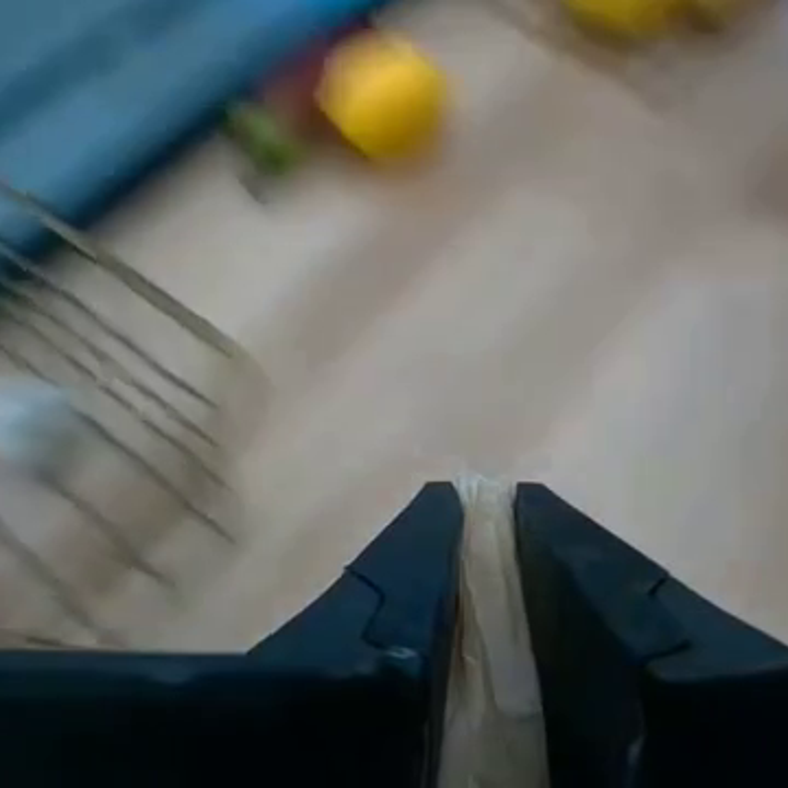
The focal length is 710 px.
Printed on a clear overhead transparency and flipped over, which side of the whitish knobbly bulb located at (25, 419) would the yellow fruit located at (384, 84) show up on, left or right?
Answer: Left
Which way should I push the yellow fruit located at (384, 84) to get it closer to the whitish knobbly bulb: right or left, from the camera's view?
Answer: Left
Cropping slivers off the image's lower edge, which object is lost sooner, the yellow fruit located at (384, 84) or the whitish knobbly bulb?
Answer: The whitish knobbly bulb
